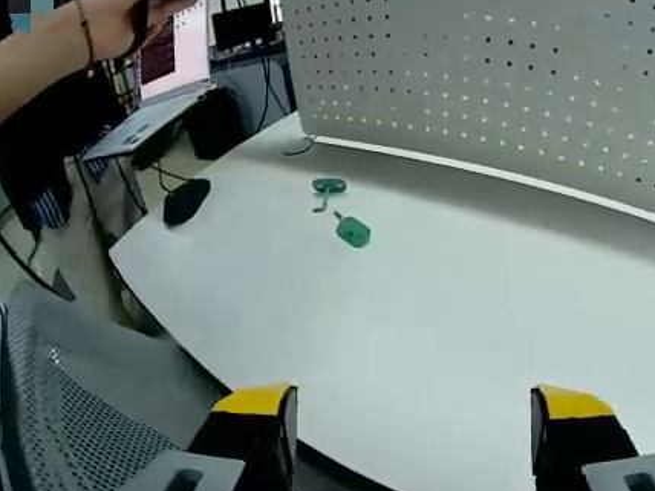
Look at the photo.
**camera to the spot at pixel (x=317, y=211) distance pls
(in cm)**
Looks like 39.3 centimeters.

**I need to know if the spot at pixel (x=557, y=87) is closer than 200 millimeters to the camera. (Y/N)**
N

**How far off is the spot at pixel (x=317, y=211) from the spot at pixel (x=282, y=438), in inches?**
12.8 inches

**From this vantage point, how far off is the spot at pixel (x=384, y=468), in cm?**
17.4 centimeters, roughly.

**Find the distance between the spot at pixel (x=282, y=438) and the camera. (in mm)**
Roughly 82 millimeters.

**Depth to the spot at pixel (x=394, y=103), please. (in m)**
Maybe 0.406 meters.

